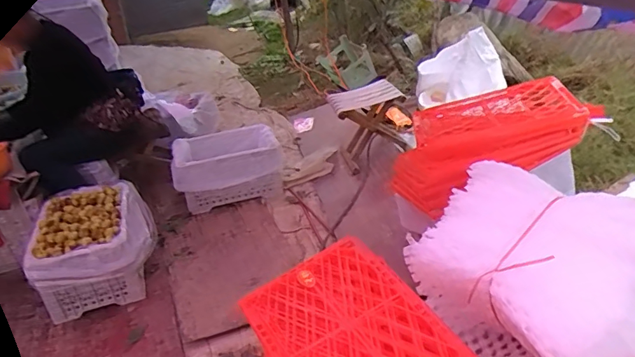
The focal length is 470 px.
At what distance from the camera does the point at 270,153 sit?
6.631 feet

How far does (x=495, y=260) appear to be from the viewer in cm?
83.6

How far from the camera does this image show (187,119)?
2626 millimetres

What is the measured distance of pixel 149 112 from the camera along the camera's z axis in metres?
2.401

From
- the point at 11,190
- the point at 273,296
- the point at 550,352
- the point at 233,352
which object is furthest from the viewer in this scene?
the point at 11,190

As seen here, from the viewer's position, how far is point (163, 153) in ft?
7.453

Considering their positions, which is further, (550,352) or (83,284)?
(83,284)

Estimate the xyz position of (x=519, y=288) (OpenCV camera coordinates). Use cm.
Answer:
(33.9, 18.5, 78.8)

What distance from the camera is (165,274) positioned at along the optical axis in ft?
5.574

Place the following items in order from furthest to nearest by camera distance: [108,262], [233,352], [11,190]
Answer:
[11,190] → [108,262] → [233,352]

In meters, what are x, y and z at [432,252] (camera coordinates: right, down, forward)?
(0.225, 0.145, 0.918)

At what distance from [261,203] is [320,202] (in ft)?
0.913

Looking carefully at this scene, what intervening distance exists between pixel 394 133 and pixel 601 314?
1.544 m

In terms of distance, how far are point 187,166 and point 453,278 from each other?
54.97 inches

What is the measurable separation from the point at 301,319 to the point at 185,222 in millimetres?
1199

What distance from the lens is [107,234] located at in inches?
59.18

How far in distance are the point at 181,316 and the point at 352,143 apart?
1.027 meters

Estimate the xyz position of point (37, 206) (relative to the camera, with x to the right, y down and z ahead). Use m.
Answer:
(-1.065, 0.108, 1.787)

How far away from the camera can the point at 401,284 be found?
36.81 inches

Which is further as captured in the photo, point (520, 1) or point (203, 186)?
point (203, 186)

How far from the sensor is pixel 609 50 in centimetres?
232.3

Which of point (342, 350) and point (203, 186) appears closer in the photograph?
point (342, 350)

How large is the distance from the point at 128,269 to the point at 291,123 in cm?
152.7
